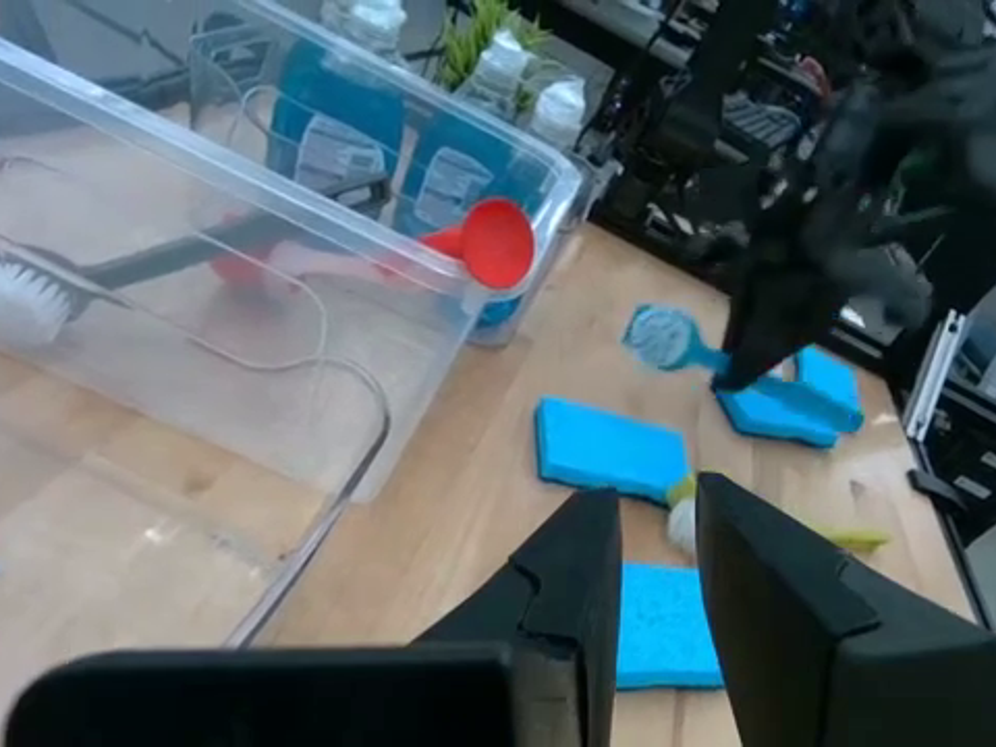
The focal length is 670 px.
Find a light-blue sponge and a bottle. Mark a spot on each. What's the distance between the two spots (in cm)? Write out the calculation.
Light-blue sponge: at (669, 654), depth ≈ 31.5 cm
Bottle: at (337, 125), depth ≈ 41.4 cm
Gap across the image ≈ 34.6 cm
Depth gap = 41.4 - 31.5 = 9.9 cm
Total distance = √(gap across the image² + depth gap²) = √(34.6² + 9.9²) = 36.0 cm
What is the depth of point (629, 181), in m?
0.74
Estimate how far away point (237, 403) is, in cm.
29.9
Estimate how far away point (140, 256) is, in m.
0.26
